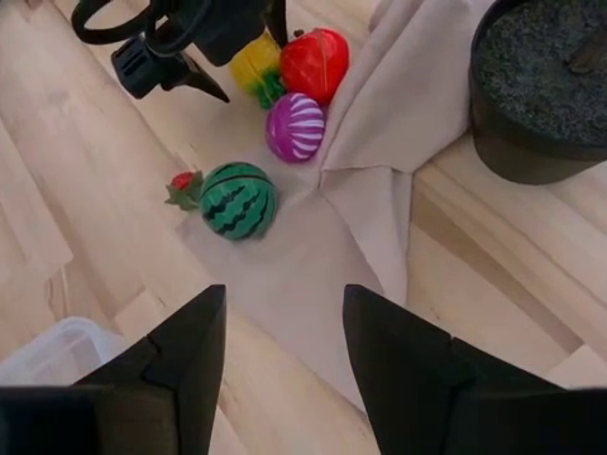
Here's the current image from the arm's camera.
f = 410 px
Splitting the image down the middle, would the right piece hold less or more of the small strawberry at (183,188) than the left piece? Answer in JSON.
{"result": "less"}
If a hand at the photo's centre reaches for the small strawberry at (183,188), does it go left or right? Answer in JSON.
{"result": "left"}
